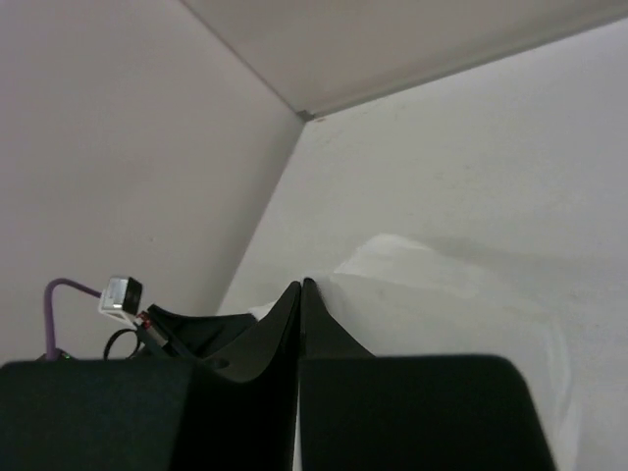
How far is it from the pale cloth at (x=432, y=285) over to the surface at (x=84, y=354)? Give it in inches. around 24.2 inches
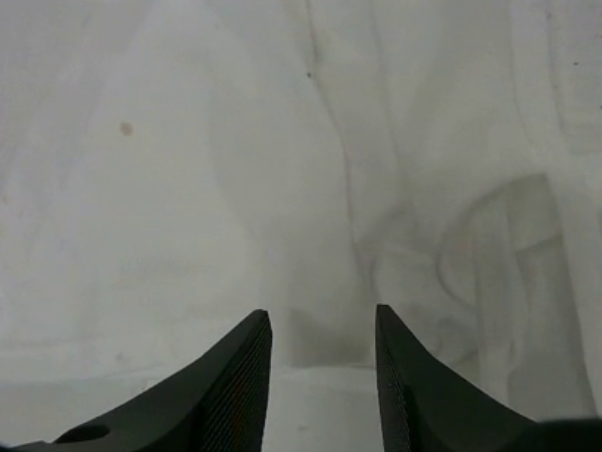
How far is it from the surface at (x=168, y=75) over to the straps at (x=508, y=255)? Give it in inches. around 5.6 inches
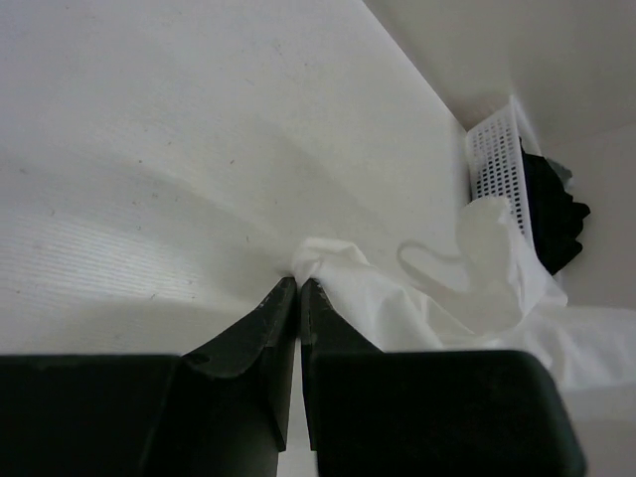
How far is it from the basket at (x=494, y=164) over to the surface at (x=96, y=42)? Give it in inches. around 26.9 inches
